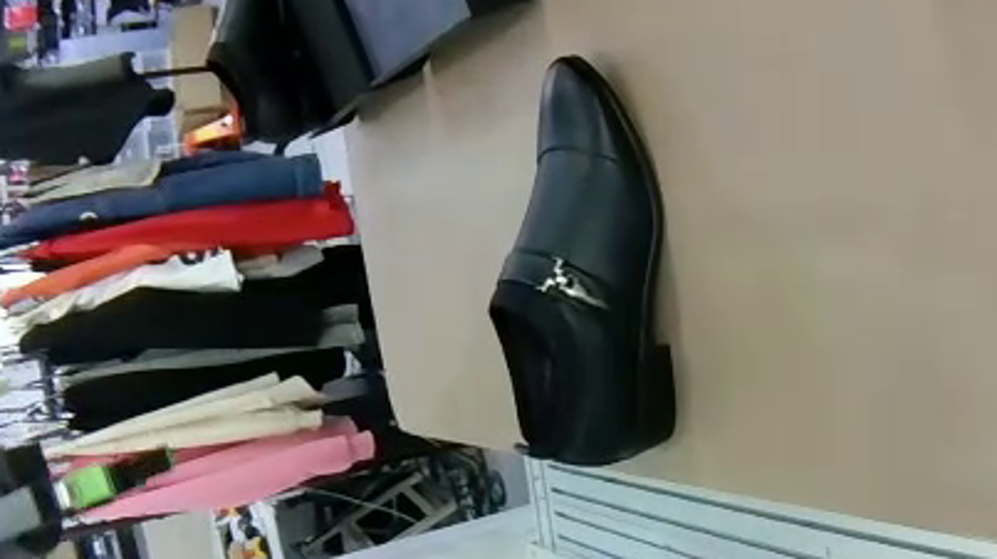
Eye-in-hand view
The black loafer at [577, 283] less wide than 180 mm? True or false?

True.

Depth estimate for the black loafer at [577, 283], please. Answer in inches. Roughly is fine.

22 in, roughly.

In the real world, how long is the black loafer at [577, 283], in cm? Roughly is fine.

Roughly 27 cm.

